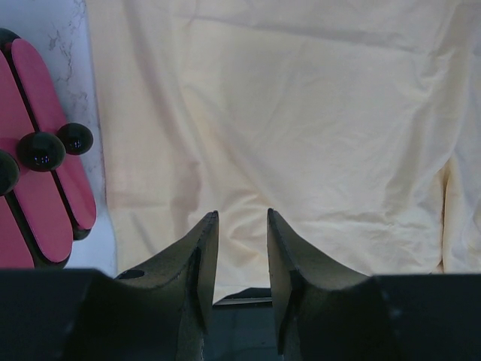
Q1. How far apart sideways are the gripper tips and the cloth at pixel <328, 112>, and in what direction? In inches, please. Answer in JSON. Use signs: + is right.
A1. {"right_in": 3.9}

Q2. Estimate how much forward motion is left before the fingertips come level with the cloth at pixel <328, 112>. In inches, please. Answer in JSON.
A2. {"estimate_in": 7.9}

